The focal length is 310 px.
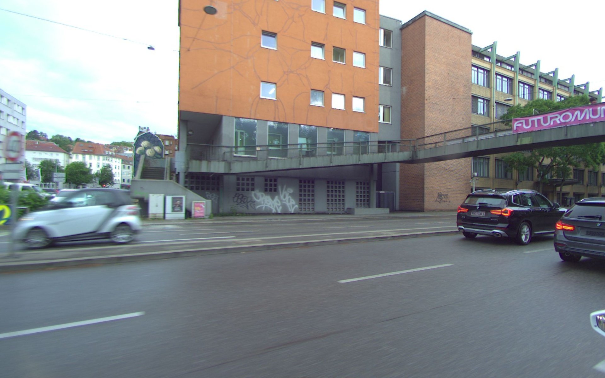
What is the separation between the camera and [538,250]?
6.27 m

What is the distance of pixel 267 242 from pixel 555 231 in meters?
6.31

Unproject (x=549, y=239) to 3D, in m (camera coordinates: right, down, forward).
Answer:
(4.87, 0.93, 6.18)

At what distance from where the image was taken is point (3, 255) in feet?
19.8

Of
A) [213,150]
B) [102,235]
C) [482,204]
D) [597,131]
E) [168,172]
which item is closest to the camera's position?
[102,235]

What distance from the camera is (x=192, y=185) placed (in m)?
23.1

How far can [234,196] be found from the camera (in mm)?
24012

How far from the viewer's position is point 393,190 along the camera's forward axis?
3358 cm

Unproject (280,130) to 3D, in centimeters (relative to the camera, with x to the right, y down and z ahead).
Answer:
(-206, -498, 2630)

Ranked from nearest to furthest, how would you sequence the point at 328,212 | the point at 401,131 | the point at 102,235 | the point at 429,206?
1. the point at 102,235
2. the point at 328,212
3. the point at 429,206
4. the point at 401,131

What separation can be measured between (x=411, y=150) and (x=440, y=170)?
7557 millimetres

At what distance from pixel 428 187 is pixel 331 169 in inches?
428

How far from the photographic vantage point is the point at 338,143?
23752 mm

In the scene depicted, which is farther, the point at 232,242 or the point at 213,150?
the point at 213,150

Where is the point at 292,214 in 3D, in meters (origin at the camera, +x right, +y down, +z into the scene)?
(-0.86, 1.67, 22.66)

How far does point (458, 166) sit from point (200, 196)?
88.9ft

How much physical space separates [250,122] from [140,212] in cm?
1698

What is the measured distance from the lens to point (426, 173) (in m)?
31.0

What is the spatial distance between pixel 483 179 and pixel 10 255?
48.6m

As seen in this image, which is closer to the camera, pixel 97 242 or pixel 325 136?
pixel 97 242

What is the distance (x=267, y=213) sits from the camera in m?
23.8

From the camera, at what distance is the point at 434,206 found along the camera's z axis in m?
31.6

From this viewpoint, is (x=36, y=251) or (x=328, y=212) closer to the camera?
(x=36, y=251)
